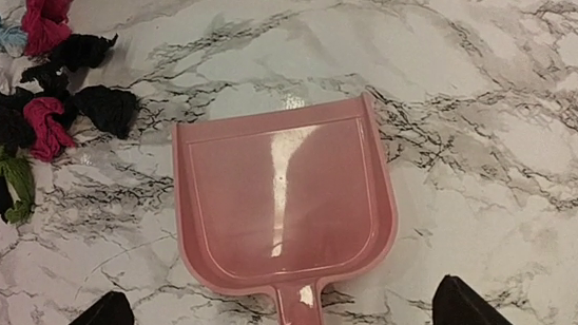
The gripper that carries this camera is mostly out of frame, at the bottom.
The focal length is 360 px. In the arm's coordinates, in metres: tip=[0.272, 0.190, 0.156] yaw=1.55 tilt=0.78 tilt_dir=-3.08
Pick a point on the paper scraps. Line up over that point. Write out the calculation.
Paper scraps: at (40, 101)
Where the gripper would land: (287, 279)
Offset right in the picture ~ -0.197 m
Offset up in the picture ~ 0.124 m
Picture right, in the arm's axes = (cos(yaw), sin(yaw)) = (cos(1.55), sin(1.55)) = (0.021, 1.000)
Picture up, in the arm's axes = (-sin(yaw), cos(yaw)) = (-1.000, 0.021)
Move = offset right * picture right + offset up * picture up = -0.197 * (0.021, 1.000) + 0.124 * (-1.000, 0.021) = (-0.128, -0.194) m
Target = tip + move = (0.272, 0.190) + (-0.128, -0.194) = (0.144, -0.004) m
Length of the move = sqrt((-0.128)**2 + (-0.194)**2) = 0.232 m
Lined up before moving (within 0.02 m)? 0.232 >= 0.02, so no
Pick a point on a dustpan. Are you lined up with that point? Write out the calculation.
Dustpan: at (283, 196)
Where the gripper would land: (287, 279)
Offset right in the picture ~ -0.003 m
Offset up in the picture ~ 0.055 m
Picture right, in the arm's axes = (cos(yaw), sin(yaw)) = (cos(1.55), sin(1.55)) = (0.021, 1.000)
Picture up, in the arm's axes = (-sin(yaw), cos(yaw)) = (-1.000, 0.021)
Move = offset right * picture right + offset up * picture up = -0.003 * (0.021, 1.000) + 0.055 * (-1.000, 0.021) = (-0.055, -0.002) m
Target = tip + move = (0.272, 0.190) + (-0.055, -0.002) = (0.217, 0.188) m
Length of the move = sqrt((-0.055)**2 + (-0.002)**2) = 0.055 m
Lined up (within 0.02 m)? 0.055 >= 0.02, so no
